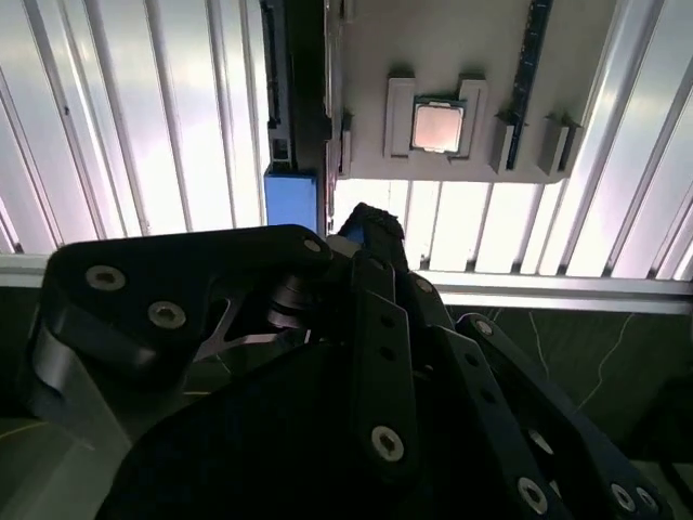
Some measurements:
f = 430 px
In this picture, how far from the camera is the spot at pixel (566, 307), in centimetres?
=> ~39.4 cm
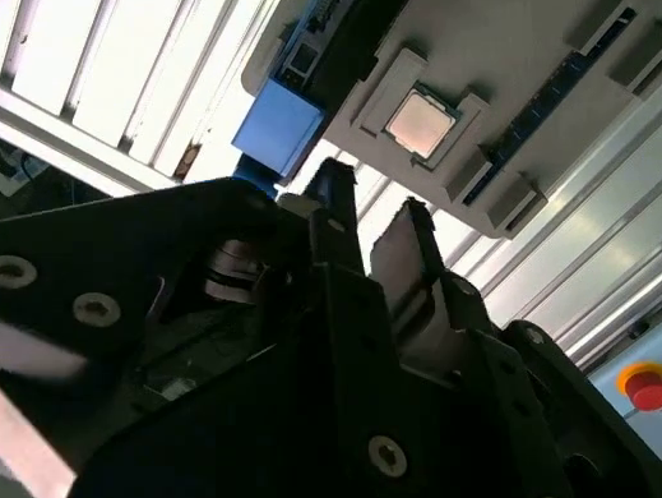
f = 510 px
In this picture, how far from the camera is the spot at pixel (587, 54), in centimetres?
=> ~27.1 cm
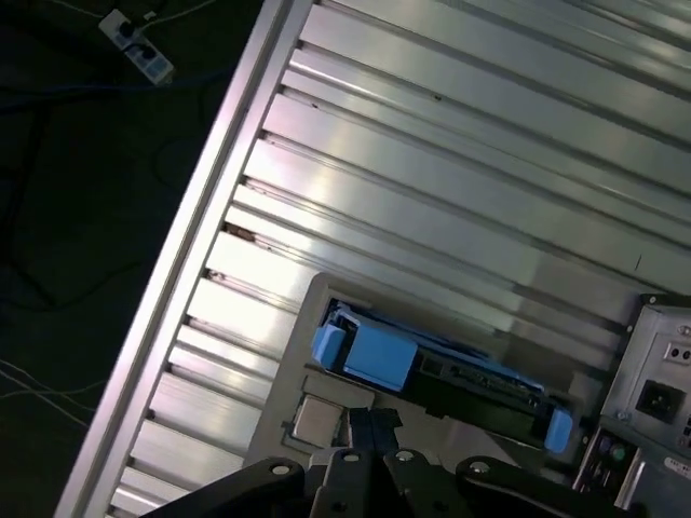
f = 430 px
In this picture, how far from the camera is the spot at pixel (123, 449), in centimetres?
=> ~33.4 cm
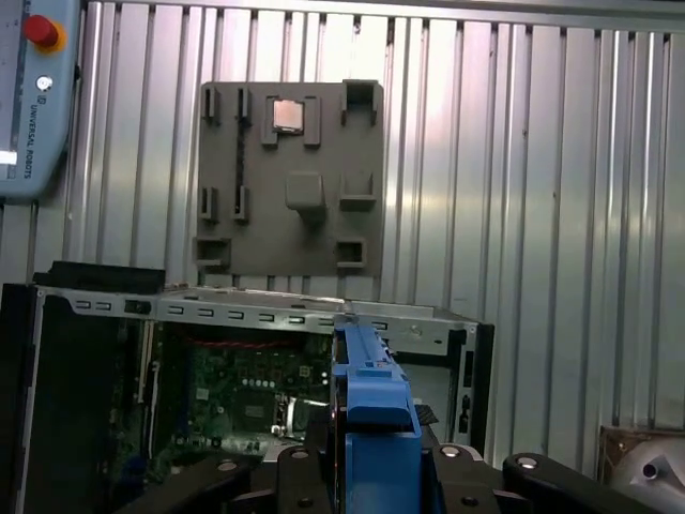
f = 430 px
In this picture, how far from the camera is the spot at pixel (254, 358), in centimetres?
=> ~45.9 cm
